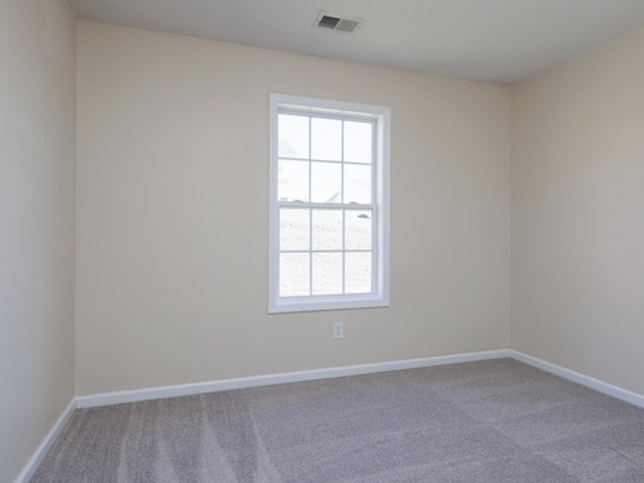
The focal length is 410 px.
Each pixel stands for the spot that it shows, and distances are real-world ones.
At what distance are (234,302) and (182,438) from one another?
1.01m

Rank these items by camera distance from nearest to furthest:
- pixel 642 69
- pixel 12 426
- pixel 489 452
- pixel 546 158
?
pixel 12 426
pixel 489 452
pixel 642 69
pixel 546 158

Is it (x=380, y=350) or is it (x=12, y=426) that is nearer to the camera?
(x=12, y=426)

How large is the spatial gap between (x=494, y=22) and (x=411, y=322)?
7.75 feet

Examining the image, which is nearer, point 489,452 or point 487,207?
point 489,452

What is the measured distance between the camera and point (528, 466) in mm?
2016

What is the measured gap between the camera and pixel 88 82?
277 centimetres

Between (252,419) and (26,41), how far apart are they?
2.33 m

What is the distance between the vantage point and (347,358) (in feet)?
11.1

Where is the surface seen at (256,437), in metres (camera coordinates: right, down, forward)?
(-0.37, 1.12, 2.36)

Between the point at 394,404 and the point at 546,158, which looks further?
the point at 546,158

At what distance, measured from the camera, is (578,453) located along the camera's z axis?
6.96ft

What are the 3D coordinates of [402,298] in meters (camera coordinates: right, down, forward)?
(0.70, 0.50, 3.54)

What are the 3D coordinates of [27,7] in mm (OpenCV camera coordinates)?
(-1358, -1083, 1938)

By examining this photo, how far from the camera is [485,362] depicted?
12.2 ft

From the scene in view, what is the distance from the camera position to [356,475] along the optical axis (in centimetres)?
196

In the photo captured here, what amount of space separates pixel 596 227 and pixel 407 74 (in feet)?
6.43

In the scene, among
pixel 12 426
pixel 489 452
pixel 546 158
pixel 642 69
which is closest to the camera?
pixel 12 426

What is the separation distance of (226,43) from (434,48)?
1.56 metres

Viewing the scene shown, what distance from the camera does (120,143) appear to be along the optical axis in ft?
9.31

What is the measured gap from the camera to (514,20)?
263cm

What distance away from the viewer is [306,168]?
335 centimetres

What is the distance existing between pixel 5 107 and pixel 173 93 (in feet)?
4.38
